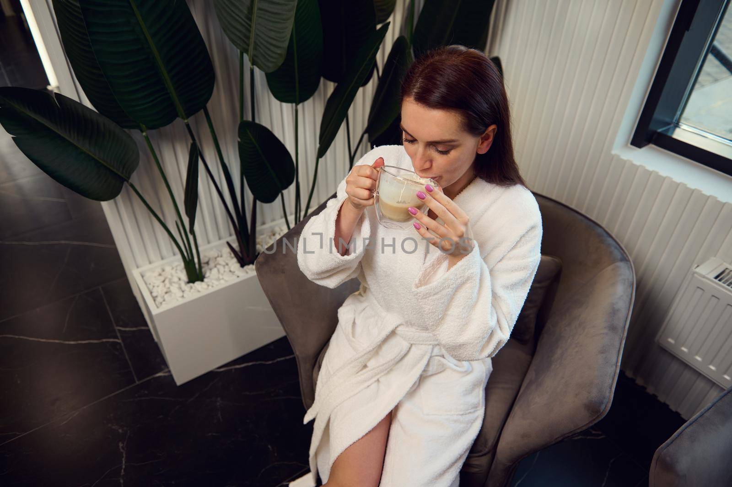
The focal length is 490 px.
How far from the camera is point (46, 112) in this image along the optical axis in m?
1.20

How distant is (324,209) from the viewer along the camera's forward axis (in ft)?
4.37

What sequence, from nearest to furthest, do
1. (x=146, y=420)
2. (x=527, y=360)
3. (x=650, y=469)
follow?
(x=650, y=469) < (x=527, y=360) < (x=146, y=420)

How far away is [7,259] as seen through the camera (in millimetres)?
2379

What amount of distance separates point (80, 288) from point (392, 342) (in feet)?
5.57

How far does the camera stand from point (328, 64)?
1.58 meters

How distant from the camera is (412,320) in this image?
1.21 m

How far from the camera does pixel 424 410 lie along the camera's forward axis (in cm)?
118

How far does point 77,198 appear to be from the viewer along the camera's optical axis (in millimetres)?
2840

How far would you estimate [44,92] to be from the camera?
1.18 meters

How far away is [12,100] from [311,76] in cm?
77

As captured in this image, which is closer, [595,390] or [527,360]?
[595,390]

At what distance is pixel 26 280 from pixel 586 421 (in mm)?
2383

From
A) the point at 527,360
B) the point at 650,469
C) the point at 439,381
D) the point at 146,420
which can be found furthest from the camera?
the point at 146,420

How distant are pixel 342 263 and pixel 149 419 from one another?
1.08 metres

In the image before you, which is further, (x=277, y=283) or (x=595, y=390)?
(x=277, y=283)

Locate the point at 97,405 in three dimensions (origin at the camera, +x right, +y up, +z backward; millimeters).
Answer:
(-966, -582, -1762)

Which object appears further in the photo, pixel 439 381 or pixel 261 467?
pixel 261 467

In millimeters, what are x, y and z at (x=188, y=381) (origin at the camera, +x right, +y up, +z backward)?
(-676, -523, -1863)

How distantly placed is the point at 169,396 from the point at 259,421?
1.18 feet

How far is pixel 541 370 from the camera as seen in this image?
1.22 m

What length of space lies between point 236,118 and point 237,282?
58cm

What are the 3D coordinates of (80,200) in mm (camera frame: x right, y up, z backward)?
(-1640, 247, -2818)
